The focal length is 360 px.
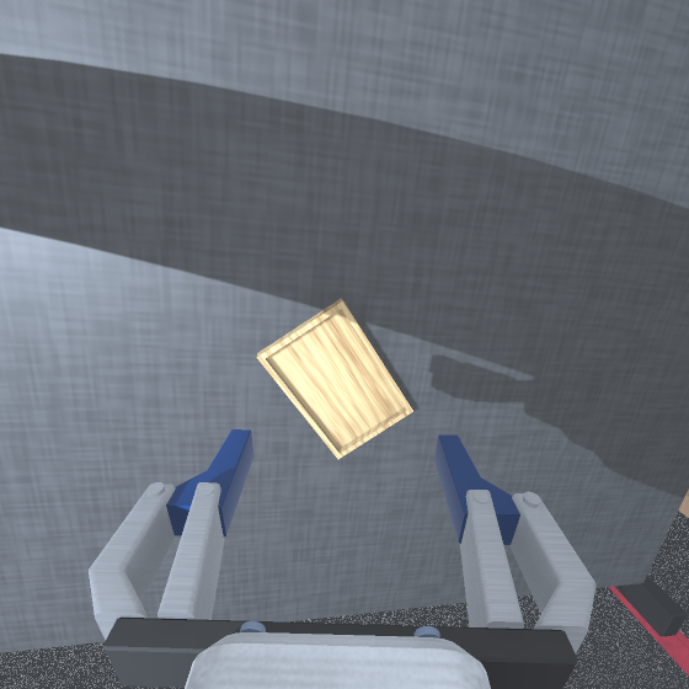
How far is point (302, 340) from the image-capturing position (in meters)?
0.29

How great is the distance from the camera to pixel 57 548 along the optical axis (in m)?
0.32

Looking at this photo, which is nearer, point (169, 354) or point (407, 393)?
point (169, 354)

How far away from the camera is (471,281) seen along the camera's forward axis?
0.998 ft

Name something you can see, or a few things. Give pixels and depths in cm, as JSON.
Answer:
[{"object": "tray", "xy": [336, 379], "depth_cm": 30.9}]

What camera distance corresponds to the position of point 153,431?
0.30 m

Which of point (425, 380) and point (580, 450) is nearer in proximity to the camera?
point (425, 380)

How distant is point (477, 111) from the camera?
0.26 meters

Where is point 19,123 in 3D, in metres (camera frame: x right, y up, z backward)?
(-0.199, 0.135, -0.220)

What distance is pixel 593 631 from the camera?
178.3cm

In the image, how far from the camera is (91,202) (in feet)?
0.79

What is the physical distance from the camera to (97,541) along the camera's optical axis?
12.78 inches

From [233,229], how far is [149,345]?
0.11m

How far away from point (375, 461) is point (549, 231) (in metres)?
0.26

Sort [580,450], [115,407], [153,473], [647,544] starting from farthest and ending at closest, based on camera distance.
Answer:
[647,544], [580,450], [153,473], [115,407]

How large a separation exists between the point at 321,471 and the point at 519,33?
0.38 meters

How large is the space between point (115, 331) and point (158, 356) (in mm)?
34

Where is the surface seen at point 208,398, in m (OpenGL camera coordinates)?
(-0.113, -0.044, -0.298)
